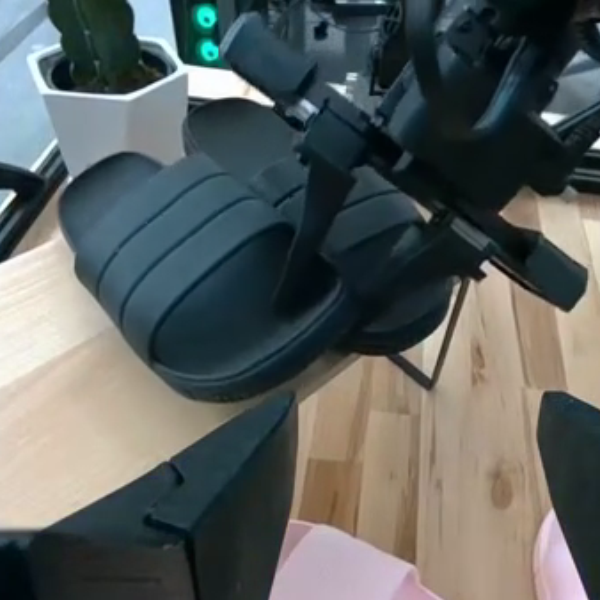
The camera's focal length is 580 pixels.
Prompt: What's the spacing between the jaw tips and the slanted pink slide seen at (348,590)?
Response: The distance from the fingertips to the slanted pink slide seen at (348,590) is 28 centimeters.

